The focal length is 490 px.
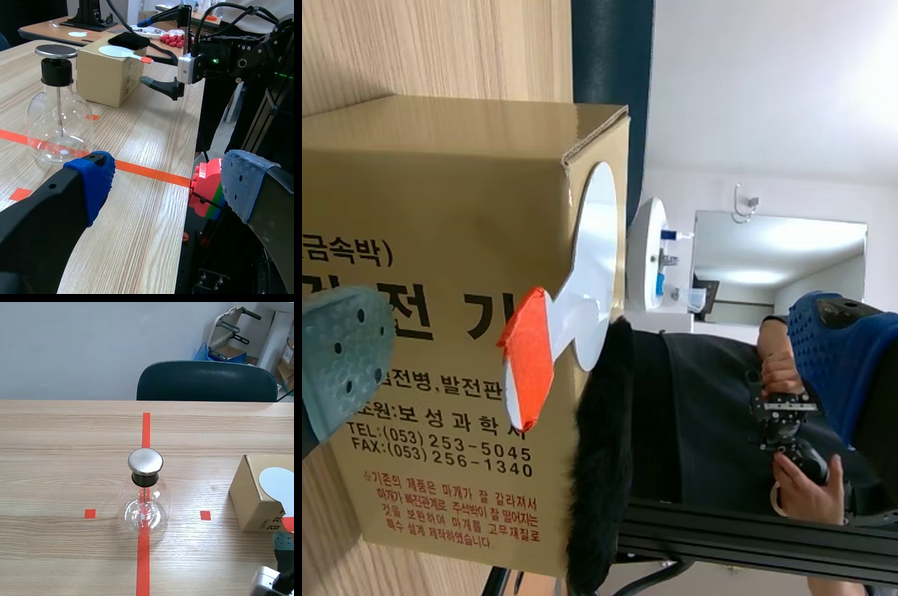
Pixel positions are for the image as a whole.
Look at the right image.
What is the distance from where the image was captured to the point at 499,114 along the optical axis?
7.07 inches

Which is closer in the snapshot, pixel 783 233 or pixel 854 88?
pixel 854 88

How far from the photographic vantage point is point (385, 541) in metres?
0.22

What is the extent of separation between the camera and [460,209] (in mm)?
134

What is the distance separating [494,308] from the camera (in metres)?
0.15

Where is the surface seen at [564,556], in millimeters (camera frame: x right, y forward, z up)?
(-14, 194, -103)

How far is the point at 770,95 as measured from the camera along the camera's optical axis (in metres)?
1.78

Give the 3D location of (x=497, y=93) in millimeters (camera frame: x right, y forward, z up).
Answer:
(-68, 327, 136)

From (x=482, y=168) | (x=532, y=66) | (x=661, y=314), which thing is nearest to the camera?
(x=482, y=168)

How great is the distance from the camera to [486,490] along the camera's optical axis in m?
0.19

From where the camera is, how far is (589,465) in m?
0.17

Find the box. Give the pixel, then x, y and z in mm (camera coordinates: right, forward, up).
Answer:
[419,206], at (-49, 137, 25)

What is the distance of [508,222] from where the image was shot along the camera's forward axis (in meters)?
0.13

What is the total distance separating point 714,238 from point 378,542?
8.806ft

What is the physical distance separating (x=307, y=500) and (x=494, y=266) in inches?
5.01

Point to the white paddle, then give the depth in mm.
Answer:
(589, 272), 149 mm

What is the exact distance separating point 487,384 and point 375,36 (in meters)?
0.15

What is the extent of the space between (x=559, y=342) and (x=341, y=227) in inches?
2.95
